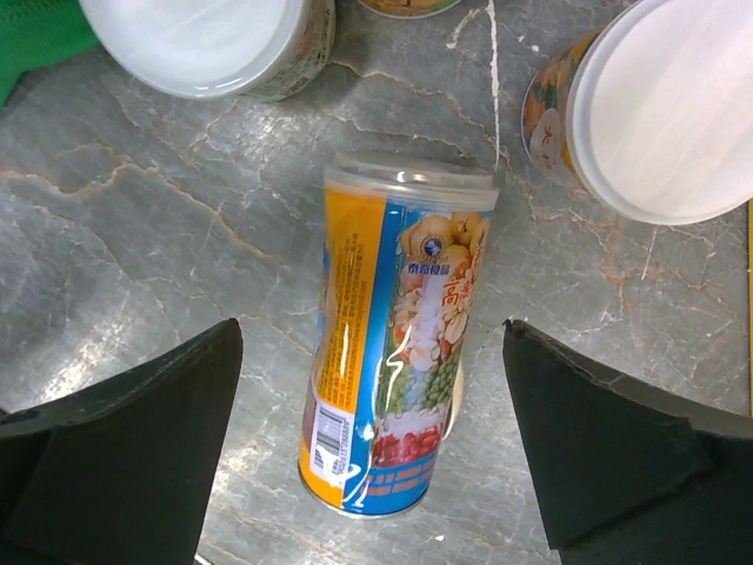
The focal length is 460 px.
Is the left half of the image free of the part of the green cloth @ (42, 32)?
no
Would pulling the green cloth @ (42, 32) to the right bring it closer to the centre of the photo?
yes
